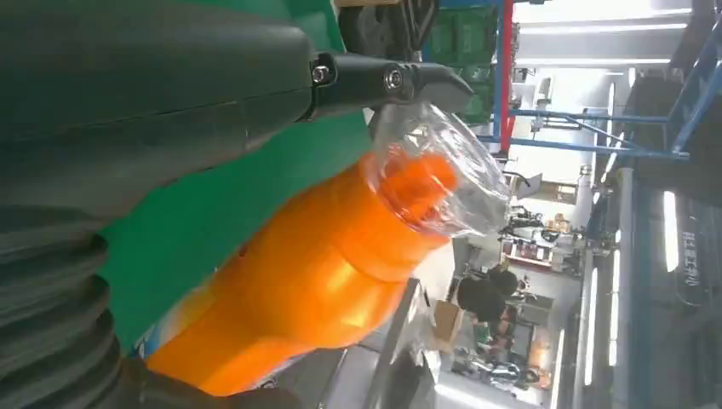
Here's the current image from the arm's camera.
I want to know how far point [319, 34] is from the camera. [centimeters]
Approximately 58.0 centimeters
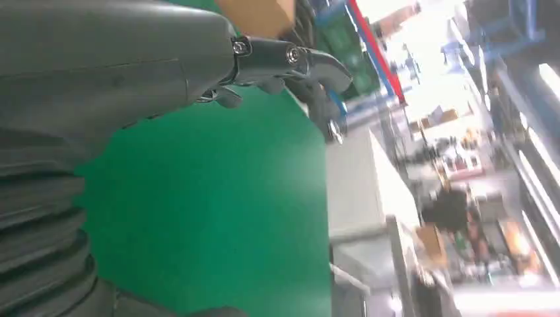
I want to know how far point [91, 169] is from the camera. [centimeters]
Approximately 27.8 centimeters
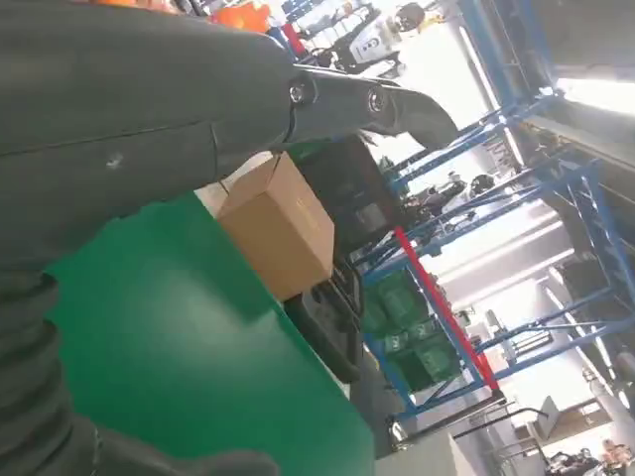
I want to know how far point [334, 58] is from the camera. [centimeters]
Approximately 242.7 centimeters
